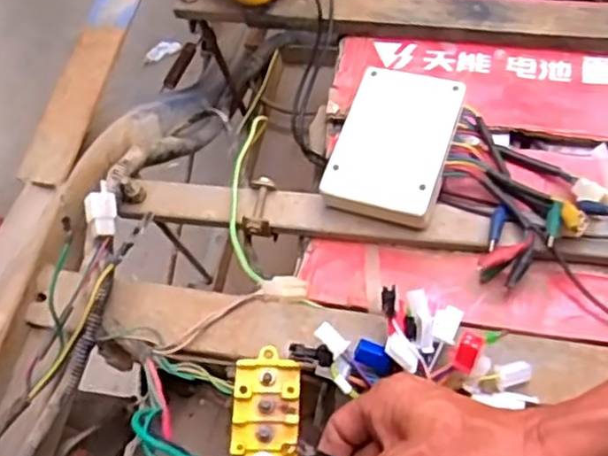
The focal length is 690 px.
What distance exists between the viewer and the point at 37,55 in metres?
1.182

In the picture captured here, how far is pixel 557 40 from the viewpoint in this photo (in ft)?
1.747

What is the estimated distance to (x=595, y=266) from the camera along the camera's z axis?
1.526ft

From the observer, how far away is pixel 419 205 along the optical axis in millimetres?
466

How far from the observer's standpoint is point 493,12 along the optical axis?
54.2cm

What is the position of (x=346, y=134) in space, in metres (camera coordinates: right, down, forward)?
(0.032, -0.071, 0.508)

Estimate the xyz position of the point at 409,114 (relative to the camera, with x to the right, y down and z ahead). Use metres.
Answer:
(0.079, -0.086, 0.504)

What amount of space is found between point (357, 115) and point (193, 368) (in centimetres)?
21.4

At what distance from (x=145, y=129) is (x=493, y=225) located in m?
0.306

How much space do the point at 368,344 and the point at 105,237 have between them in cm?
19.5

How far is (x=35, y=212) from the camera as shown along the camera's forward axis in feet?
1.649

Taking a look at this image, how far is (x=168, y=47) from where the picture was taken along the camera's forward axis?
1.107 m

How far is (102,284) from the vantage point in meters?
0.455

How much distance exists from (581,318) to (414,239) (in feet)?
0.398

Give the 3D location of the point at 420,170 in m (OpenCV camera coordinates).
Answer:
(0.082, -0.042, 0.477)

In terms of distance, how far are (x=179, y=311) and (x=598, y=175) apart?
309 mm

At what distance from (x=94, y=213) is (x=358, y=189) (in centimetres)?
18.1

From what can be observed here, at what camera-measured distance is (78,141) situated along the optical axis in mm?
523
